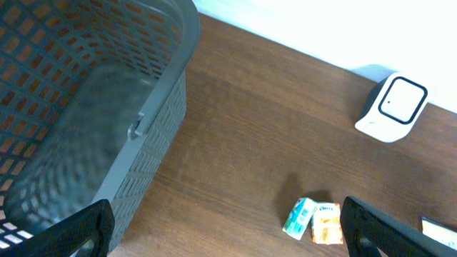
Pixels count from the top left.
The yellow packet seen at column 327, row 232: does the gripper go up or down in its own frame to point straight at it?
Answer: down
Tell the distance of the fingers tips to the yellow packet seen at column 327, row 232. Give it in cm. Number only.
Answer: 43.8
